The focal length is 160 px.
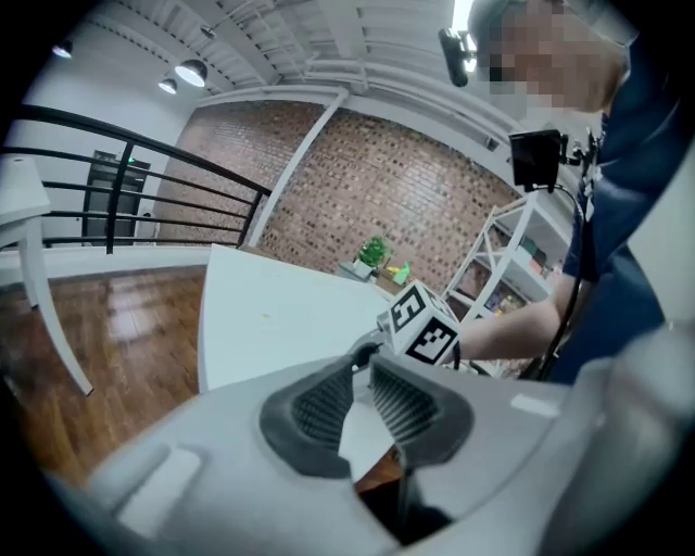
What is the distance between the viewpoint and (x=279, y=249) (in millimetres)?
1850

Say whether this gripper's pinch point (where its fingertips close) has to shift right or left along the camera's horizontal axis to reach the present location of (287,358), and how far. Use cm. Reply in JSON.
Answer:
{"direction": "left", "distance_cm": 11.7}

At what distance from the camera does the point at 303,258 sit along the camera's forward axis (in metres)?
1.794

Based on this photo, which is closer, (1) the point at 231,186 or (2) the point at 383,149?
(2) the point at 383,149

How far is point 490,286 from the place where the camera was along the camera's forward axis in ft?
2.820

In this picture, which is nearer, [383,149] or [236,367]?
[236,367]

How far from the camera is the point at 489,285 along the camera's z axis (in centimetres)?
86.5

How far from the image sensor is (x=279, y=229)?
5.999ft

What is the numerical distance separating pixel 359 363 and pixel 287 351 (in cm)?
12.2

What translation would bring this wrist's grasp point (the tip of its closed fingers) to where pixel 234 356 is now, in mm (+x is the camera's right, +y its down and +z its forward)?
(-175, 58, 70)

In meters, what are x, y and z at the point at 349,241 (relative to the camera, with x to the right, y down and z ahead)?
(-0.066, -0.352, 1.669)

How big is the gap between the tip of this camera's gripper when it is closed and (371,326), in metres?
0.416

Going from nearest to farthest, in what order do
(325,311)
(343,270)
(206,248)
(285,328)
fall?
(285,328), (325,311), (343,270), (206,248)

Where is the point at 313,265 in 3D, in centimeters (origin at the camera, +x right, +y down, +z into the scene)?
(-46.8, -11.1, 177.6)

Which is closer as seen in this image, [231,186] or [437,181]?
[437,181]

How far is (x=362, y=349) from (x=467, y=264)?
1.563 meters

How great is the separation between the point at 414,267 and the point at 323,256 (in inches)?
37.64

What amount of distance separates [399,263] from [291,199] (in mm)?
1434

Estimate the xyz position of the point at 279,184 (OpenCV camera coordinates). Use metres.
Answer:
(-0.858, -1.037, 1.612)

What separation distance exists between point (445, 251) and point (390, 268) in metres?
0.643

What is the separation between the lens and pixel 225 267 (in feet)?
1.117

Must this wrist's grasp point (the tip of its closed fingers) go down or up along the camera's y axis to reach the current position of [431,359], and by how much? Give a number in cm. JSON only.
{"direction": "down", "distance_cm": 4.5}

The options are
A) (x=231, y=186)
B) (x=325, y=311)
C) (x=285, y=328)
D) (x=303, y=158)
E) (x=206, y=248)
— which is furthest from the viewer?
(x=231, y=186)

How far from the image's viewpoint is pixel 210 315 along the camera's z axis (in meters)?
0.209

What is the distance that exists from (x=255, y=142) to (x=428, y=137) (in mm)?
2381

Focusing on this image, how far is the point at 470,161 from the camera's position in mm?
1312

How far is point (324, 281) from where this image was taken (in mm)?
638
